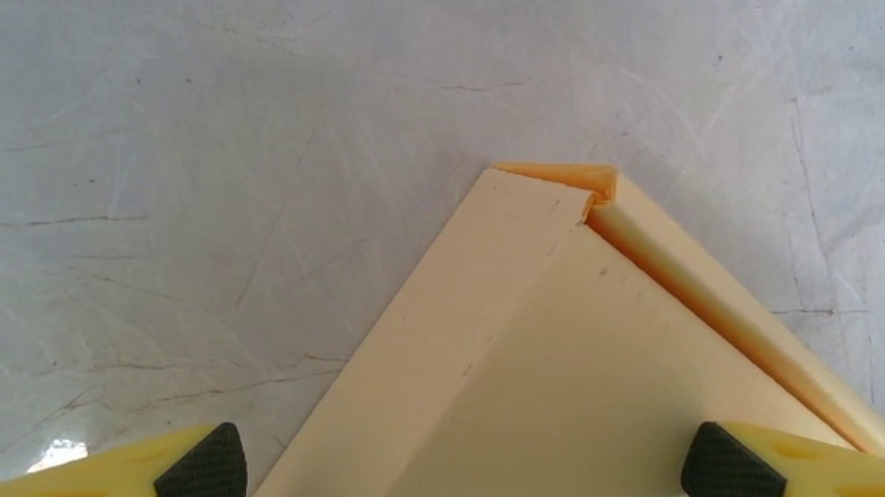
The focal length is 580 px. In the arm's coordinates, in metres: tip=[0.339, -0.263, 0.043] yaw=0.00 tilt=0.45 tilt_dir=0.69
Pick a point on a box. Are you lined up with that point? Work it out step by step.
Box: at (586, 396)
Where the gripper would land: (465, 454)
Offset right in the picture ≈ 0.012 m
Offset up in the picture ≈ 0.015 m
Picture right, in the arm's axes = (cos(yaw), sin(yaw)) = (cos(0.00), sin(0.00)) = (1.000, 0.000)
Picture up, in the arm's axes = (-sin(yaw), cos(yaw)) = (0.000, 1.000)
Move = offset right × picture right + offset up × picture up = 0.012 × (1.000, 0.000) + 0.015 × (0.000, 1.000) = (0.012, 0.015) m
New position = tip + move = (0.339, -0.263) + (0.012, 0.015) = (0.351, -0.248) m
Length of the move = √(0.012² + 0.015²) = 0.019 m
Lined up (within 0.02 m)? 0.019 < 0.02, so yes
